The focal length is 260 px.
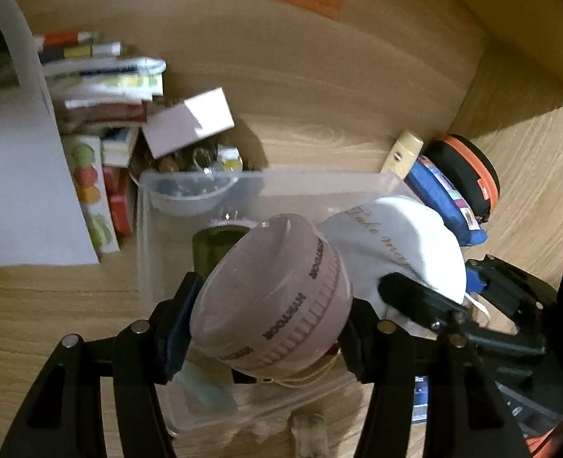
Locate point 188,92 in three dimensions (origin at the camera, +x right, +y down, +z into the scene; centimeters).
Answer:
(-9.0, -13.4, 21.5)

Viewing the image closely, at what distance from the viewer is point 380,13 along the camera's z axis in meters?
0.20

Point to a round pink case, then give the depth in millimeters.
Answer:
(271, 297), 73 millimeters

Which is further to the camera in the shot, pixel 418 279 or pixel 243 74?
pixel 243 74

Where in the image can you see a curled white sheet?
[15, 151]

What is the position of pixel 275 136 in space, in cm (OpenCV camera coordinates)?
(-0.6, -11.0, 29.4)

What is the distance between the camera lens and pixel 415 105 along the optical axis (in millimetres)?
324

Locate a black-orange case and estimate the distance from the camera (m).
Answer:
(468, 176), 0.314 m

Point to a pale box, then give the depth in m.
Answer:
(190, 122), 0.176 m

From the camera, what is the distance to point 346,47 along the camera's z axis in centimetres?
22.9

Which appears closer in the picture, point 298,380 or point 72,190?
point 72,190

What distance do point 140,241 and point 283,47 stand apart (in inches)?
8.82

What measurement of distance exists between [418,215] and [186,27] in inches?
9.35

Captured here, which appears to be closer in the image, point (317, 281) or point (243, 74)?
point (317, 281)

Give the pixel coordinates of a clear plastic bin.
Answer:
[165, 193]

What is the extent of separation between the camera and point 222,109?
0.590ft

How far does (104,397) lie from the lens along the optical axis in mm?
113

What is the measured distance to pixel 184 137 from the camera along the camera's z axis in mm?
180

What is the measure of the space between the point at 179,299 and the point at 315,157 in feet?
0.96

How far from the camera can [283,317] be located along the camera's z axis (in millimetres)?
74

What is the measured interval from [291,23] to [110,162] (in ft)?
0.69

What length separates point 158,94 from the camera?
0.407 feet
